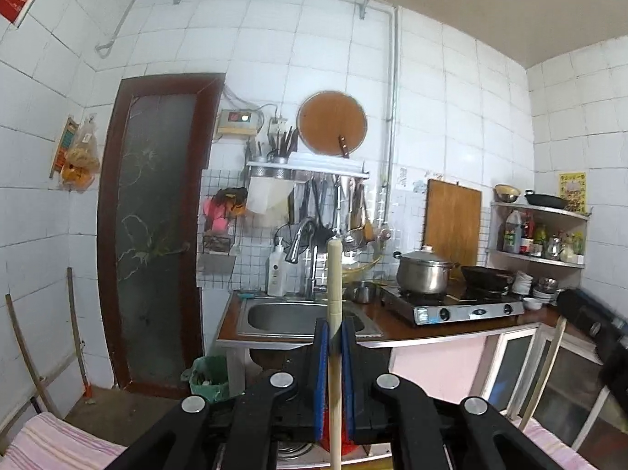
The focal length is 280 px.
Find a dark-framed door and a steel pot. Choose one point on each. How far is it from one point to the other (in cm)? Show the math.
Dark-framed door: pixel (155, 231), depth ~ 125.7 cm
Steel pot: pixel (423, 270), depth ~ 116.3 cm
Offset in the image plane ~ 131.9 cm
Depth offset = 125.7 - 116.3 = 9.4 cm
Total distance = sqrt(offset in the image plane**2 + depth offset**2) = sqrt(131.9**2 + 9.4**2) = 132.2 cm
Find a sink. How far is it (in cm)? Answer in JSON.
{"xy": [297, 318], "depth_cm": 111.4}
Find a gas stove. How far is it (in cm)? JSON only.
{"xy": [462, 311], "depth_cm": 111.9}
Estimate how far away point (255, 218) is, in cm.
124.1
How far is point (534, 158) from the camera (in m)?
1.778
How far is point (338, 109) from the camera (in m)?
1.350
